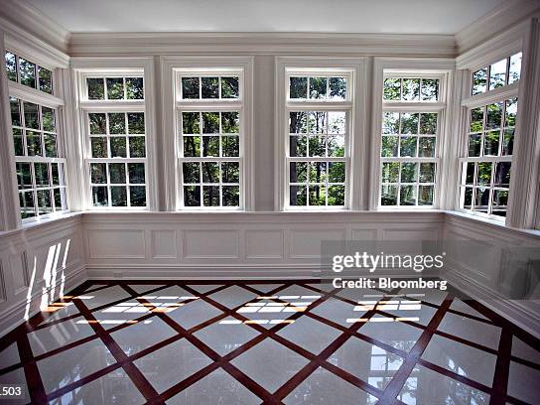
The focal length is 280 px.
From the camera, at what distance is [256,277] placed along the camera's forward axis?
3600mm

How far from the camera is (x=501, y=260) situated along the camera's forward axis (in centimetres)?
282

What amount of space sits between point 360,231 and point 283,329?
172 cm

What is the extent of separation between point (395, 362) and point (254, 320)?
3.92 ft

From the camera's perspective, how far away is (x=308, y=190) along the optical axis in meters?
3.65

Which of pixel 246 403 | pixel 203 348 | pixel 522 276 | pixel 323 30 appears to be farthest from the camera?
pixel 323 30

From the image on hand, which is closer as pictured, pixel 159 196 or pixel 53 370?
pixel 53 370

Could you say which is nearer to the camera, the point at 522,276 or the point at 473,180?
the point at 522,276

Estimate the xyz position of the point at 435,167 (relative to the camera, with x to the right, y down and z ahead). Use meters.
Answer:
(2.17, -0.46, 3.71)

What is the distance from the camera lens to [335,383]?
184cm

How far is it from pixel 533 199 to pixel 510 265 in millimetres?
662

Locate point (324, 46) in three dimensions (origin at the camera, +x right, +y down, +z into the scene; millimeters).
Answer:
(644, -1867, 3345)

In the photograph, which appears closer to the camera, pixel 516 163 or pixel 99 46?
pixel 516 163

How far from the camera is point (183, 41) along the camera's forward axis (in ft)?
10.8

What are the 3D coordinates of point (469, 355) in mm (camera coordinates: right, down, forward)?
(1489, 1148, 2116)

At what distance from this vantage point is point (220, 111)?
137 inches

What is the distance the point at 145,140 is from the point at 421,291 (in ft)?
12.4

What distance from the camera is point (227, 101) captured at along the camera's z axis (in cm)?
344

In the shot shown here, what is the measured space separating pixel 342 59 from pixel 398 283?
2.83 m

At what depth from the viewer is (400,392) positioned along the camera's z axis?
1778 mm

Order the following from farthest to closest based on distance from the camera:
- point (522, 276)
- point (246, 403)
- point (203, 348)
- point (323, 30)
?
point (323, 30) > point (522, 276) > point (203, 348) > point (246, 403)

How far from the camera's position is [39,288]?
2.81m

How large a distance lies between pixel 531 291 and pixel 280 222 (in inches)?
98.0
